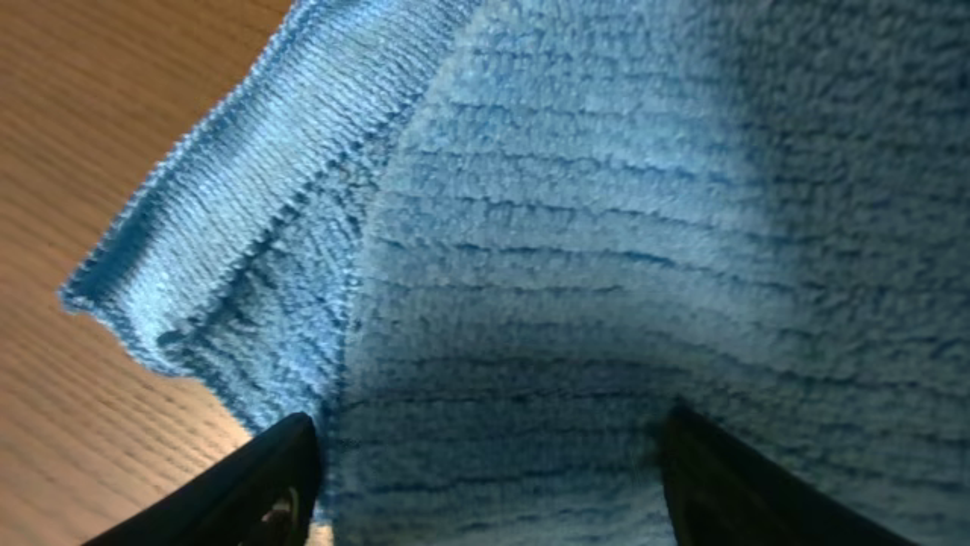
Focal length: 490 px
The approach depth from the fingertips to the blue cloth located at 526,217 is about 0.015 metres.
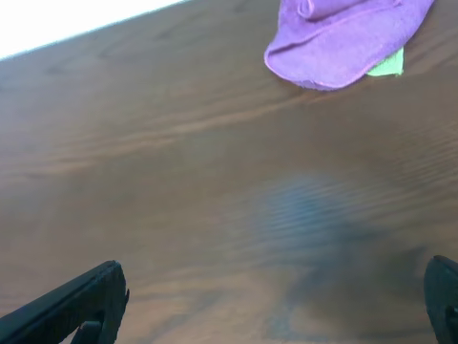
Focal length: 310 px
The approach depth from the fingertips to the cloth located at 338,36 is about 0.322 metres.
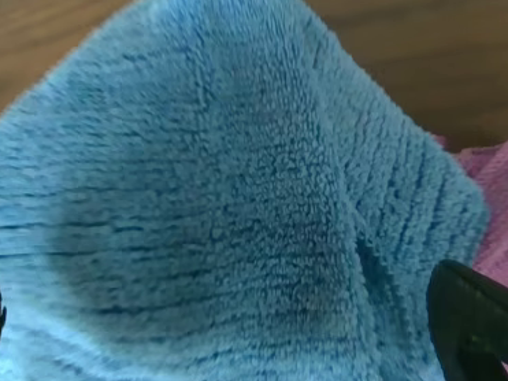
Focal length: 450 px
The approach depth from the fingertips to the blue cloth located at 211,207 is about 0.030 metres.
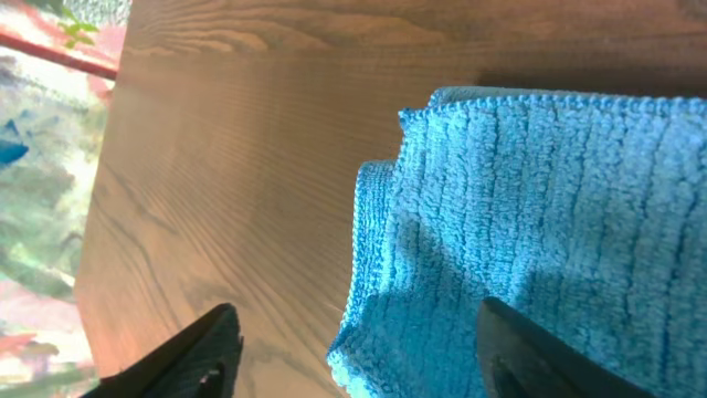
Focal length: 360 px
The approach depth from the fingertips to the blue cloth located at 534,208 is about 0.024 metres.
